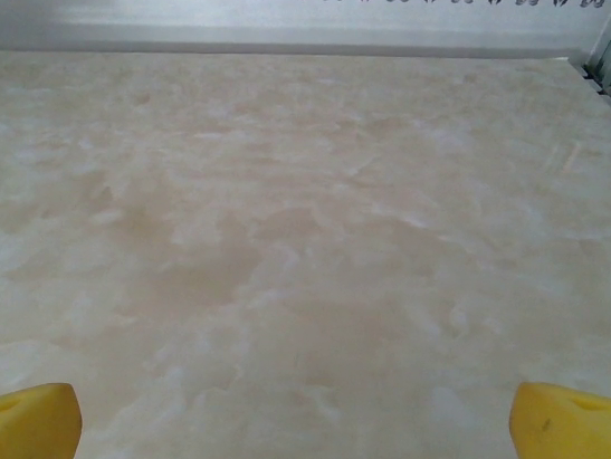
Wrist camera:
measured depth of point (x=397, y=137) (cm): 31.7
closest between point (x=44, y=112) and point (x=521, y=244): point (x=521, y=244)
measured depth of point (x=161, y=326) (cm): 20.1
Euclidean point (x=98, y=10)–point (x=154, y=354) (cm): 36.2
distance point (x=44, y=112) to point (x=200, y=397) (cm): 26.4
